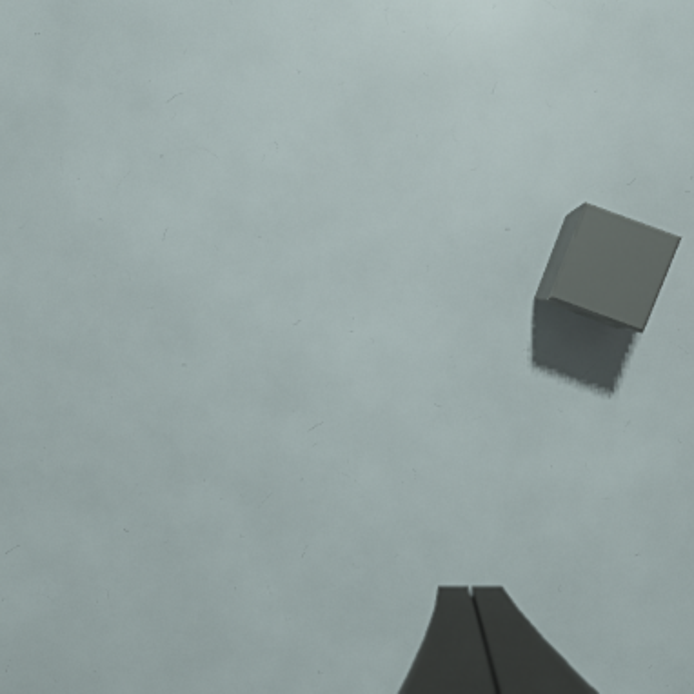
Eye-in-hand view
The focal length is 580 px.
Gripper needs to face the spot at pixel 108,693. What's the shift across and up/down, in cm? left 17.0 cm and down 14.9 cm
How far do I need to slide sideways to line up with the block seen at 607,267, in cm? right 6.5 cm
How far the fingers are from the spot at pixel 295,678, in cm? approximately 22.9 cm
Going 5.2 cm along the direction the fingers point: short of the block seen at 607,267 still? yes
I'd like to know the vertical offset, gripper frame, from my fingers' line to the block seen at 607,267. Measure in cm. up 6.6 cm
